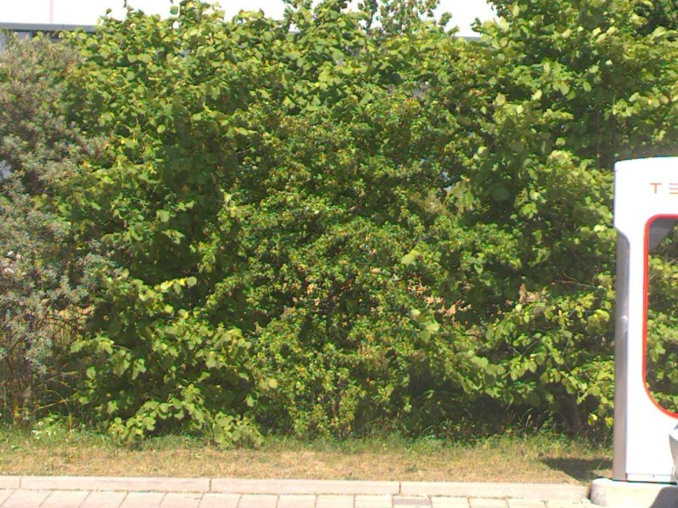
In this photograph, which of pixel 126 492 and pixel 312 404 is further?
pixel 312 404

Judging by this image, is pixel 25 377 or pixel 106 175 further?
pixel 25 377

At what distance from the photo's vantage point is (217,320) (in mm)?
15021

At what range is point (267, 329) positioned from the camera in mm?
15300

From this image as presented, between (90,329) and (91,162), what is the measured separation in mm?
2905

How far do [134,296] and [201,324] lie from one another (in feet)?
1.50

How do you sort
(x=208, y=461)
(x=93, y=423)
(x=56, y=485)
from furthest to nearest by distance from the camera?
1. (x=93, y=423)
2. (x=208, y=461)
3. (x=56, y=485)

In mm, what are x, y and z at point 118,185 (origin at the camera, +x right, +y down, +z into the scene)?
(-1324, -410, 14370)

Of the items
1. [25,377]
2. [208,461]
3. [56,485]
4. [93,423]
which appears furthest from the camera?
[25,377]

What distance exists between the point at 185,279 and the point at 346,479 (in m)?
2.41

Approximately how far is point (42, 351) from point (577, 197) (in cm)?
360

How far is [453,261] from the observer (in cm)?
1466

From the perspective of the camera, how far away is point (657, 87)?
1444 cm

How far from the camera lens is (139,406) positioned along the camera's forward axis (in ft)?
48.8

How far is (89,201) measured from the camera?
14576 mm

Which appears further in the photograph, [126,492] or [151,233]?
[151,233]

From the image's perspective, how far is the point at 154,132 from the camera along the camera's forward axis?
14.9 meters

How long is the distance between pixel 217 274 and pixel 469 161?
5.90 ft

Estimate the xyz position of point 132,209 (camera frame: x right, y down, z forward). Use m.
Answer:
(-1.25, -0.27, 14.53)

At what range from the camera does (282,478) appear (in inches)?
518

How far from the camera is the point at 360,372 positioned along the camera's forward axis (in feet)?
48.4

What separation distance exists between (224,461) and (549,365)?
2.13m

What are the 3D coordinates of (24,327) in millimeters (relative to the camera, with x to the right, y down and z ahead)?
(-2019, 467, 15425)
